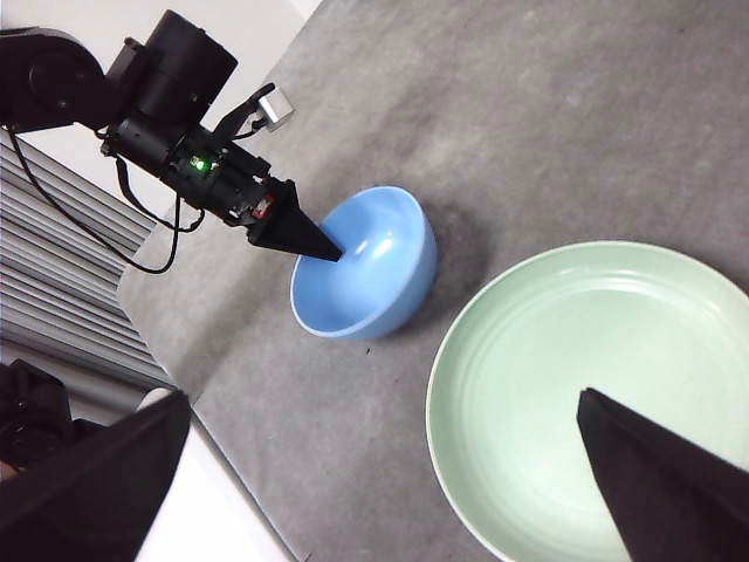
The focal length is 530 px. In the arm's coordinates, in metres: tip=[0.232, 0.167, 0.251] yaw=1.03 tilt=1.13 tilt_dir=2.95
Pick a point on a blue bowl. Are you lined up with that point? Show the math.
Blue bowl: pixel (359, 297)
Where the gripper would land if lowered vertically: (640, 557)
Gap right in the image ≈ -0.169 m
Gap up in the image ≈ 0.211 m
Image right, in the arm's axes = (cos(yaw), sin(yaw)) = (cos(1.03), sin(1.03)) = (0.515, 0.857)
Image up, in the arm's axes = (-sin(yaw), cos(yaw)) = (-0.857, 0.515)
Move = gap right · image right + gap up · image up = -0.169 · (0.515, 0.857) + 0.211 · (-0.857, 0.515) = (-0.268, -0.036) m
Goal = tip + move = (0.232, 0.167) + (-0.268, -0.036) = (-0.036, 0.131) m
Length of the move = √((-0.268)² + (-0.036)²) = 0.270 m
Lined up (within 0.02 m)? 0.270 ≥ 0.02, so no
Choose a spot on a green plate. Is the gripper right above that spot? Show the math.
Green plate: pixel (638, 322)
Where the gripper would land if lowered vertically: (640, 557)
Gap right in the image ≈ 0.034 m
Gap up in the image ≈ 0.124 m
Image right, in the arm's axes = (cos(yaw), sin(yaw)) = (cos(1.03), sin(1.03)) = (0.515, 0.857)
Image up, in the arm's axes = (-sin(yaw), cos(yaw)) = (-0.857, 0.515)
Move = gap right · image right + gap up · image up = 0.034 · (0.515, 0.857) + 0.124 · (-0.857, 0.515) = (-0.089, 0.093) m
Goal = tip + move = (0.232, 0.167) + (-0.089, 0.093) = (0.143, 0.260) m
Length of the move = √((-0.089)² + 0.093²) = 0.129 m
Lined up (within 0.02 m)? 0.129 ≥ 0.02, so no
